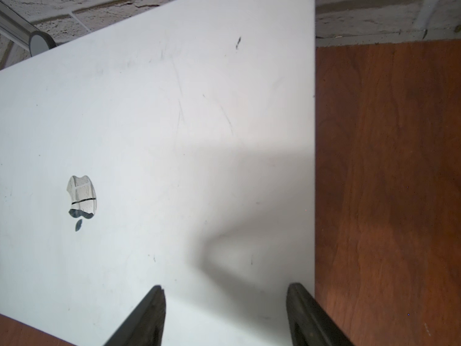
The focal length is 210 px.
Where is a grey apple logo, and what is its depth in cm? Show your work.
Pixel: (80, 187)
Endpoints: (80, 177), (83, 217)
Span in the image = sqrt((83 - 80)^2 + (217 - 177)^2) = 40 px
Physical span ≈ 2.8 cm
Depth = focal length * physical span / span in the image = 210 * 2.8 / 40 = 14.7 cm
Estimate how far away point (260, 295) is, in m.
0.11
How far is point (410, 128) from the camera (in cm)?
17.3
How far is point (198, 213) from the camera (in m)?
0.12
